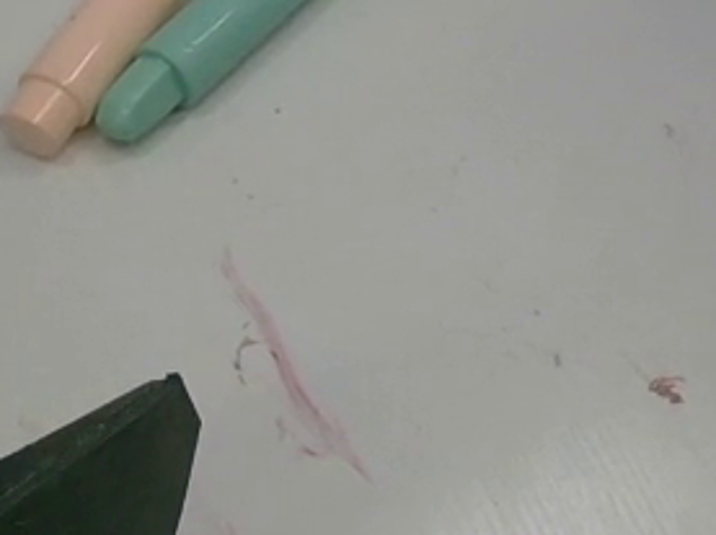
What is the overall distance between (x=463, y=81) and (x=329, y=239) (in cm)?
12.2

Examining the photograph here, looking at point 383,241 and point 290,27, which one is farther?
point 290,27

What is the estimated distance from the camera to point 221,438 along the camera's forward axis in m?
0.39

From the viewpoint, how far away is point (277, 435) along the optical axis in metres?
0.39

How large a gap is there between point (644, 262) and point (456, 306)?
3.82 inches

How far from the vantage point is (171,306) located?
0.42 m

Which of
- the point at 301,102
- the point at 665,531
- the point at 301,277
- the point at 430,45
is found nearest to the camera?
the point at 665,531

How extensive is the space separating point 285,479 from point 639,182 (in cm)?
23.0

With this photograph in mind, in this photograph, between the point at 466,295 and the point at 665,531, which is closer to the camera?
the point at 665,531

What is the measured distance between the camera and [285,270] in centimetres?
43.2

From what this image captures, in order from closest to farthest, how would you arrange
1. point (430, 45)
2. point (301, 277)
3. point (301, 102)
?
1. point (301, 277)
2. point (301, 102)
3. point (430, 45)

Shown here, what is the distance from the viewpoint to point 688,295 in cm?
45.4

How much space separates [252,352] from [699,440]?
189 millimetres

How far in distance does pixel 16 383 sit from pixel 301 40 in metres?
0.21

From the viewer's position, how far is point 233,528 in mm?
370

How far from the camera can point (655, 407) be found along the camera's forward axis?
1.374ft

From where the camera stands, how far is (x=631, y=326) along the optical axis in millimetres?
439

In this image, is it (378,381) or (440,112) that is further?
(440,112)

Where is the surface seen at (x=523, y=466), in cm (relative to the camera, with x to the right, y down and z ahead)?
(6.6, 7.9, 39.6)

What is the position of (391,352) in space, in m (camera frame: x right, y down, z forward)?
(0.015, 0.035, 0.417)

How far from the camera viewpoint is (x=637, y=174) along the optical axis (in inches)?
19.30

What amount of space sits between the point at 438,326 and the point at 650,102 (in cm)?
18.9

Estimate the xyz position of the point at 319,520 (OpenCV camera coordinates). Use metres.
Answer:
(-0.013, 0.092, 0.375)
